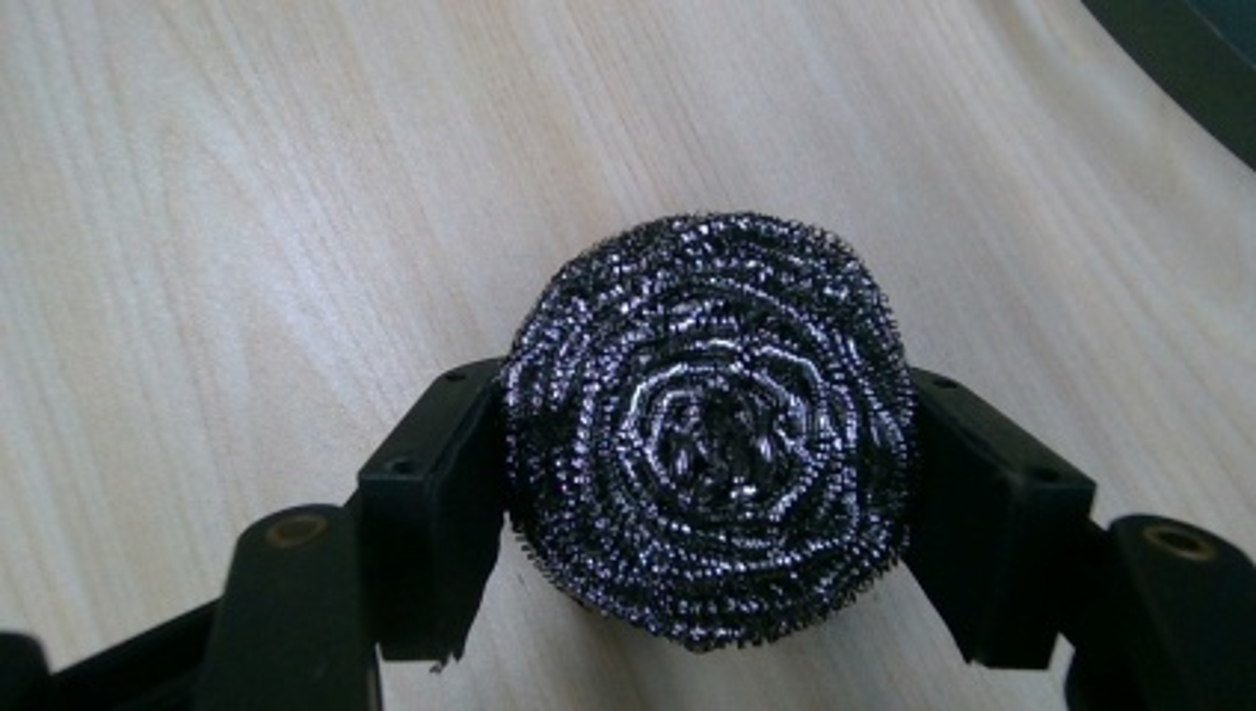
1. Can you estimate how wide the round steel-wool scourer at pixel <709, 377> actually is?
I'd say 44mm.
